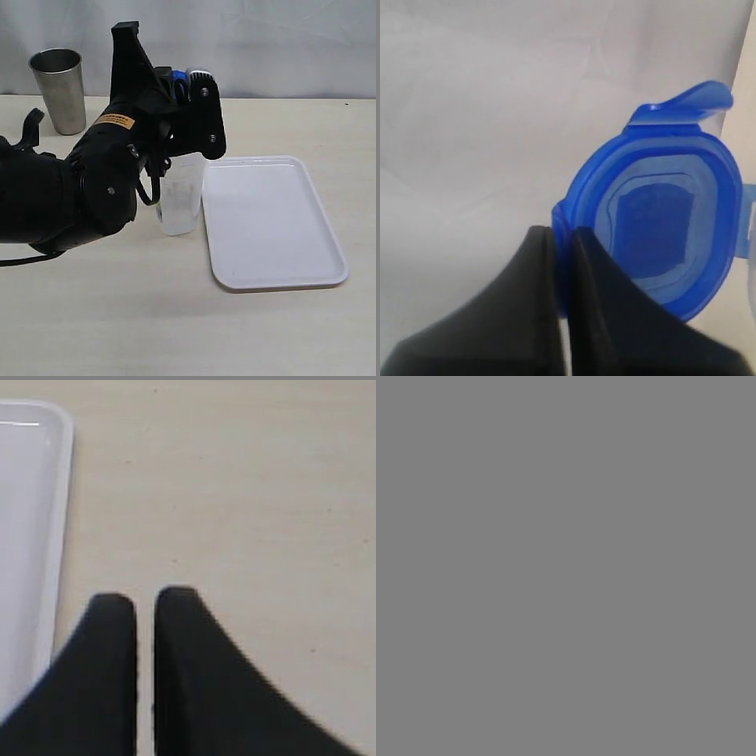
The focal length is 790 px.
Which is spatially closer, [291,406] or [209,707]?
[209,707]

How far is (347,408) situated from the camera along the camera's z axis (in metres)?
0.550

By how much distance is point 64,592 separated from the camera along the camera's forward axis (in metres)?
0.393

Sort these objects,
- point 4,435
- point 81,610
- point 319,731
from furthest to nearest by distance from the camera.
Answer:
point 4,435
point 81,610
point 319,731

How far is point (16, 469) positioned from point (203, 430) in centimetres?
12.7

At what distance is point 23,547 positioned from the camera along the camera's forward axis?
0.416m

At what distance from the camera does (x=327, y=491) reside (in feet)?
1.556

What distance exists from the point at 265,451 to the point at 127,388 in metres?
0.117

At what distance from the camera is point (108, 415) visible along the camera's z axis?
1.712 feet

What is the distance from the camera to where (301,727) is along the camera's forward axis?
0.080m

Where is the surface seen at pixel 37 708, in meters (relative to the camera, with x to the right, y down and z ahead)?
(-0.015, 0.014, 0.082)

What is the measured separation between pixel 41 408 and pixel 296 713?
446 millimetres

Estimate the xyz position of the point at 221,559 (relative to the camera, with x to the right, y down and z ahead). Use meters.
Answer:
(0.017, -0.005, 0.422)

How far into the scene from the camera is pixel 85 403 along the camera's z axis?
0.532 meters

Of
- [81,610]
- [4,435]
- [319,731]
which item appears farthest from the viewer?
[4,435]

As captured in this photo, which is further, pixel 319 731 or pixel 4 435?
pixel 4 435

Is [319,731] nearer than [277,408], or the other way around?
[319,731]

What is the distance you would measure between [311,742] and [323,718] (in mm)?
285

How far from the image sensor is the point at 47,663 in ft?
1.163

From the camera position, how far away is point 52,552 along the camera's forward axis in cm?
40.1

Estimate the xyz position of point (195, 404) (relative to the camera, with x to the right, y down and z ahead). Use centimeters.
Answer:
(0.6, -11.2, 54.0)

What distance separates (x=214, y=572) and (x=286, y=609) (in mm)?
41
